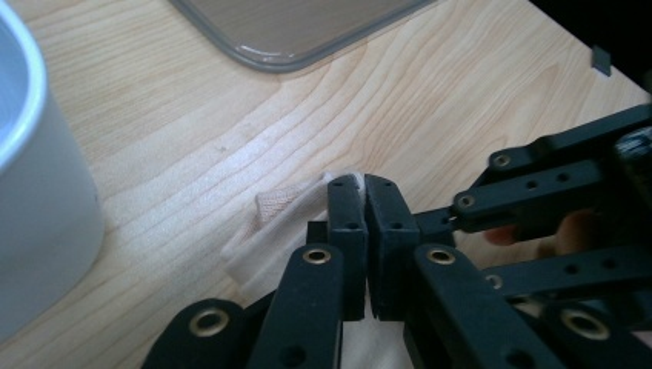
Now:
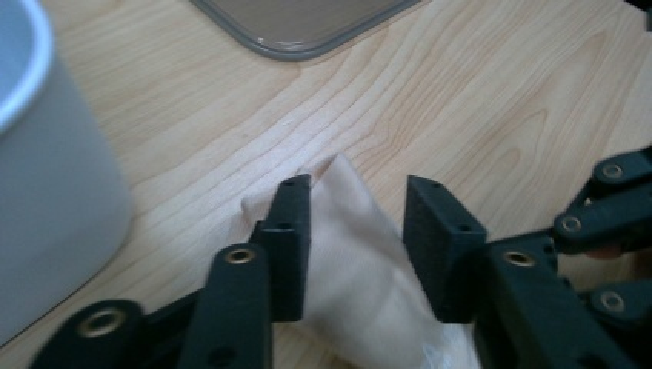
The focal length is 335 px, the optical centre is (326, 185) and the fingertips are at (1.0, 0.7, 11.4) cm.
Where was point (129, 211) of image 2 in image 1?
[103, 225]
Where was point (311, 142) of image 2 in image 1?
[290, 158]
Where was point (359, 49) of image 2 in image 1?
[338, 65]
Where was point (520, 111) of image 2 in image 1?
[483, 136]
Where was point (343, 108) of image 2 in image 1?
[321, 125]
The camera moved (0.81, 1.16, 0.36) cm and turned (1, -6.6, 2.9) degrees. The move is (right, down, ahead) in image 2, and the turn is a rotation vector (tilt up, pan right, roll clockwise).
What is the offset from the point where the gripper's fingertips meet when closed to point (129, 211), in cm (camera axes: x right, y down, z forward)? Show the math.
In image 1: (103, 225)
Lens distortion: small
Corrected for the turn = (103, 225) rotated by (-1, 6.6, -2.9) degrees = (157, 238)
Parallax in x = 157 - 129 = 28 px
Pixels from centre = 157 - 326 = -169 px
Depth = (focal length · move right - pixels from centre · move ahead) / parallax = (335 · 0.81 - (-169) · 0.36) / 28 = (271.35 - (-60.84)) / 28 = 332.19 / 28 = 11.9 cm
Right of the camera = (x - centre x) · depth / focal length = (129 - 326) · 11.9 / 335 = -7.0 cm
Down from the camera = (y - centre y) · depth / focal length = (211 - 185) · 11.9 / 335 = 0.9 cm
Offset = (right, down, depth) - fingertips = (-7.0, 0.9, 11.9) - (1.0, 0.7, 11.4) = (-8.0, 0.2, 0.5) cm
Would closing now pinch that exact spot? no
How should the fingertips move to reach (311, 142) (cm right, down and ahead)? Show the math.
In image 1: (290, 158)
Lens distortion: small
Corrected for the turn = (290, 158) rotated by (-1, 6.6, -2.9) degrees = (328, 165)
Parallax in y = 165 - 142 = 23 px
Pixels from centre = 165 - 185 = -20 px
Depth = (focal length · move down - pixels from centre · move ahead) / parallax = (335 · 1.16 - (-20) · 0.36) / 23 = (388.6 - (-7.2)) / 23 = 395.8 / 23 = 17.2 cm
Right of the camera = (x - centre x) · depth / focal length = (311 - 326) · 17.2 / 335 = -0.8 cm
Down from the camera = (y - centre y) · depth / focal length = (142 - 185) · 17.2 / 335 = -2.2 cm
Offset = (right, down, depth) - fingertips = (-0.8, -2.2, 17.2) - (1.0, 0.7, 11.4) = (-1.8, -2.9, 5.8) cm
Would closing now pinch that exact spot? no
